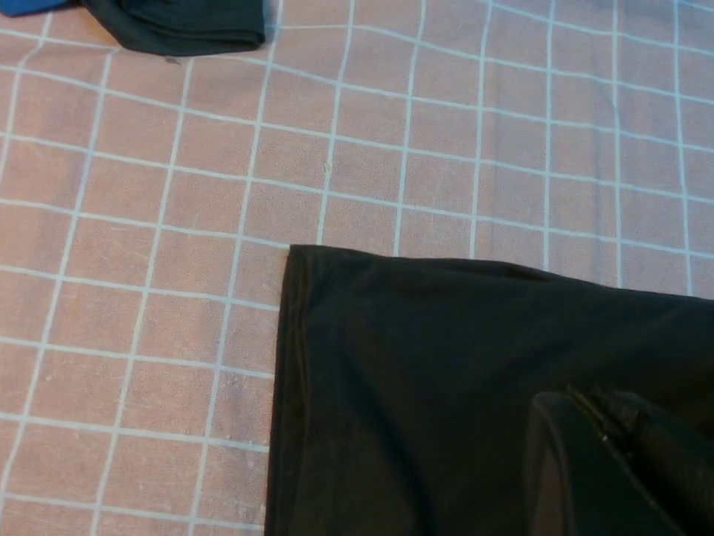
What distance separates the spot at <262, 37> from the camera? Round it.
44 cm
What distance separates the spot at <565, 279> from the camera? Round it.
43 cm
What distance separates the spot at <541, 433> from the camera? Round it.
11 cm
What distance separates the spot at <663, 100> from the camera? Round it.
49 cm
What distance separates the spot at <7, 98> from the camera? Round it.
41 cm
What distance separates the spot at <69, 296> from the camera? Round it.
38 cm
